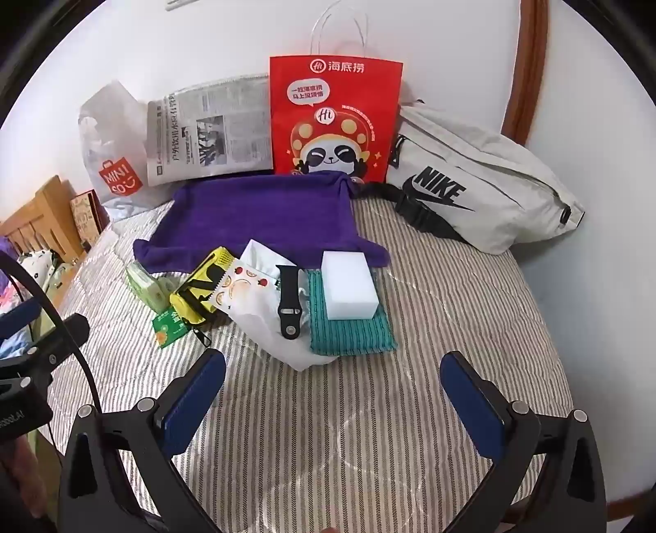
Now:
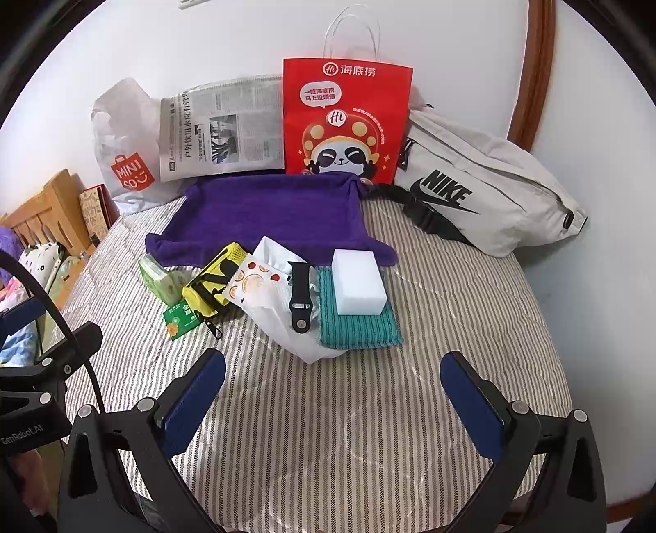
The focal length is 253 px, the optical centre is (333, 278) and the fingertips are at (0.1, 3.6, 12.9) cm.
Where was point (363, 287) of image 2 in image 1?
[354, 289]
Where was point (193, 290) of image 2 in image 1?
[180, 297]
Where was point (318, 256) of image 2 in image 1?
[308, 259]
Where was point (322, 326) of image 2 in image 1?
[311, 331]
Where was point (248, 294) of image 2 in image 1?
[235, 300]
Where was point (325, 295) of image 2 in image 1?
[314, 300]
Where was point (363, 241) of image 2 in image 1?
[354, 242]
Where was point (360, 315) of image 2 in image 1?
[351, 320]
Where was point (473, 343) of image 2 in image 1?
[470, 345]
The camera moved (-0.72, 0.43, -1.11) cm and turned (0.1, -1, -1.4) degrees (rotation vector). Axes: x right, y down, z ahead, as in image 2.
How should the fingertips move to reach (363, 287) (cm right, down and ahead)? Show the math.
In image 1: (354, 289)
Lens distortion: small
Without the rotation = (354, 289) rotated by (-0.1, 1, 1.4) degrees = (358, 290)
Shift in x = 358 - 363 = -5 px, too small to triangulate
Estimated depth ≈ 27.5 cm
Right of the camera = (x - centre x) * depth / focal length = (363 - 333) * 27.5 / 253 = 3.3 cm
Down from the camera = (y - centre y) * depth / focal length = (287 - 278) * 27.5 / 253 = 1.0 cm
Offset = (right, down, depth) - fingertips = (3.3, 1.0, 27.5) - (0.1, 3.6, 12.9) = (3.2, -2.6, 14.6) cm
Is that point where the fingertips would close? no
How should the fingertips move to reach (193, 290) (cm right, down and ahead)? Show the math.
In image 1: (180, 297)
Lens distortion: too large to triangulate
Estimated depth ≈ 27.9 cm
Right of the camera ≈ -17.4 cm
Down from the camera ≈ 1.6 cm
Offset = (right, down, depth) - fingertips = (-17.4, 1.6, 27.9) - (0.1, 3.6, 12.9) = (-17.5, -2.0, 15.0) cm
Is that point where the fingertips would close? no
